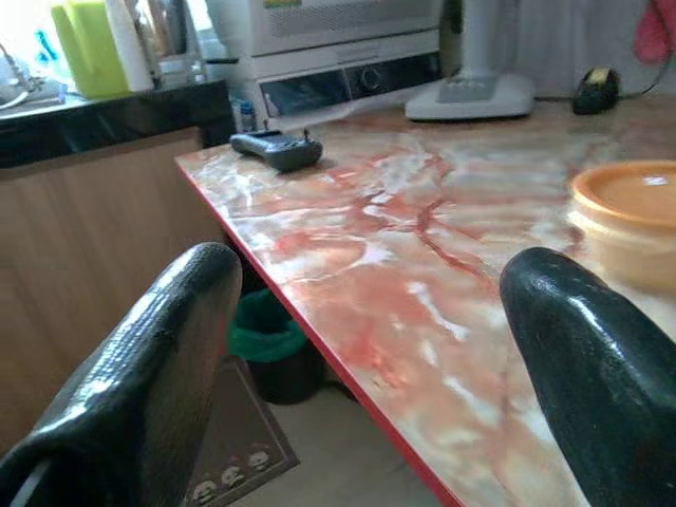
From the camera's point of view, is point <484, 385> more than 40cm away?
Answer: No.
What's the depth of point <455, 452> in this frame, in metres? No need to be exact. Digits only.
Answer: 0.21
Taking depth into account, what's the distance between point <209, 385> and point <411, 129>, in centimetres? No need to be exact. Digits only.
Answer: 72
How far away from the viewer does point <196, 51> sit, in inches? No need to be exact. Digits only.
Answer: 39
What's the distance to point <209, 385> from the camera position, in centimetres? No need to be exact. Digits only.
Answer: 8
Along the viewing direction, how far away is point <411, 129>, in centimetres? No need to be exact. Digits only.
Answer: 75
